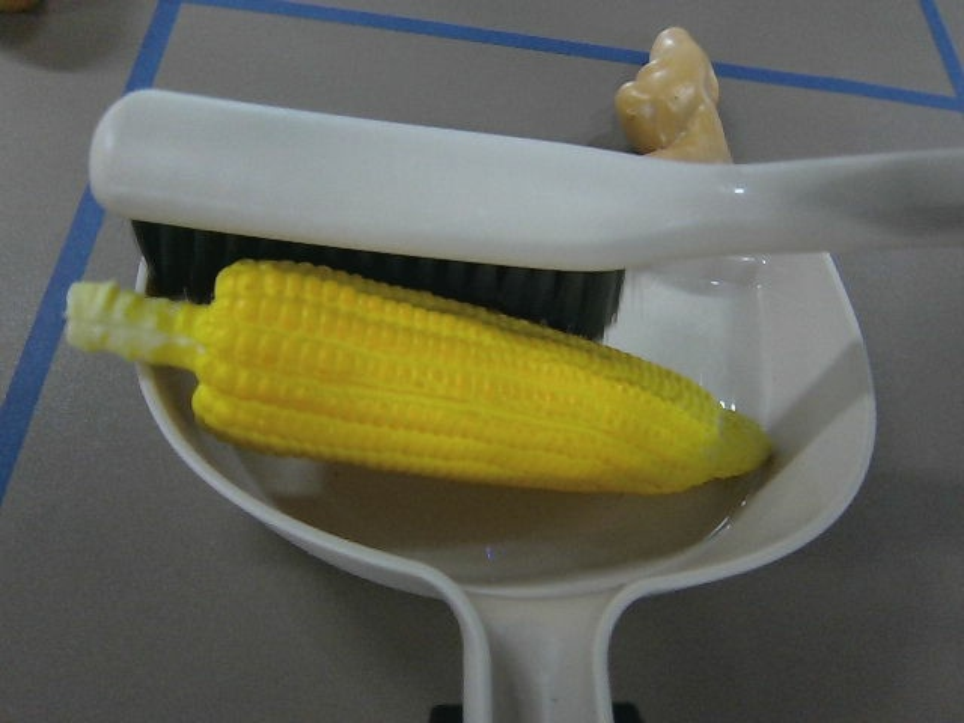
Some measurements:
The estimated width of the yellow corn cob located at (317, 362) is 44 mm.
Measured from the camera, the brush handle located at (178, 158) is 148 mm away.
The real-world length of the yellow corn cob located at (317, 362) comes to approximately 195 mm.
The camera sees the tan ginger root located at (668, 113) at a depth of 288 mm.
